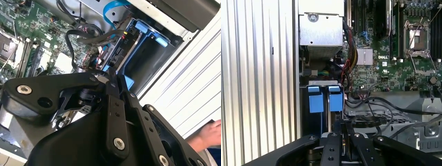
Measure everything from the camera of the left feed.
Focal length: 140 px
1. Where along the depth axis is the spot at pixel <46, 49>, counting from the camera? Report lengths in centimetres.
34.9 cm
2. What's the distance to the spot at pixel <120, 100> from the camera position? Report lengths in centimetres.
10.0 cm
3. Camera distance of the spot at pixel <19, 34>? Report lengths in centimetres.
34.0 cm
